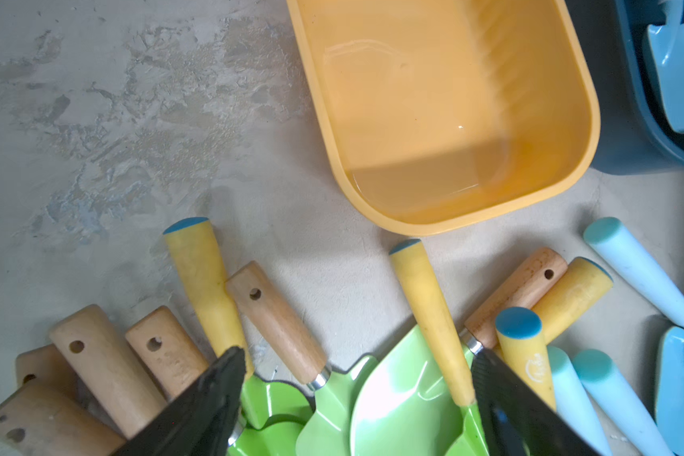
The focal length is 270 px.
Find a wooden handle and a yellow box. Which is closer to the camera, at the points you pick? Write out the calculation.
Wooden handle: pixel (262, 303), depth: about 16.4 cm
Yellow box: pixel (452, 87), depth: about 21.5 cm
Compare the depths: 16.4 < 21.5
Closer: wooden handle
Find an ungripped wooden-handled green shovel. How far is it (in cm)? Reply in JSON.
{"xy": [409, 258], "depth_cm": 17.8}
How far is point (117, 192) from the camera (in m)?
0.19
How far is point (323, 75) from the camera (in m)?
0.20
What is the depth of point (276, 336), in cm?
16.6
